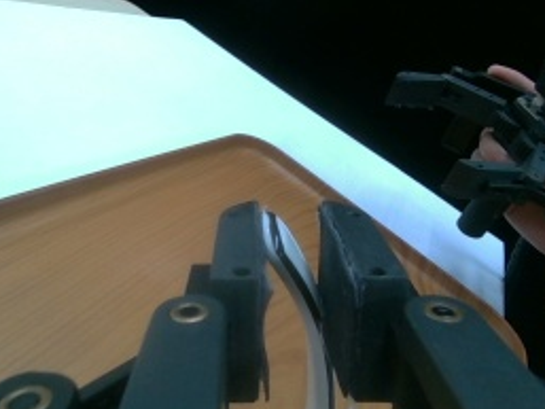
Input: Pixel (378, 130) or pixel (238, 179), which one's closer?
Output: In the comparison between pixel (238, 179) and pixel (378, 130), the closer to the camera is pixel (238, 179).
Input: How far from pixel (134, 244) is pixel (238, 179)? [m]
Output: The estimated distance from pixel (134, 244) to pixel (238, 179) is 0.128m.
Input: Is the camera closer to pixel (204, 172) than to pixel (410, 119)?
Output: Yes
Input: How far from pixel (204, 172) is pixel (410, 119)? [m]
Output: Measured point to point, pixel (410, 119) and pixel (204, 172) are 0.982m apart.
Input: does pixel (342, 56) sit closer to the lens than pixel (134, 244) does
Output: No
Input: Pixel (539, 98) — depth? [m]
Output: The camera sees pixel (539, 98) at a depth of 0.333m.
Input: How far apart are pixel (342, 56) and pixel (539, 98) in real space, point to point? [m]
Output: Measured in 3D, the distance from pixel (342, 56) to pixel (539, 98) is 0.941m.
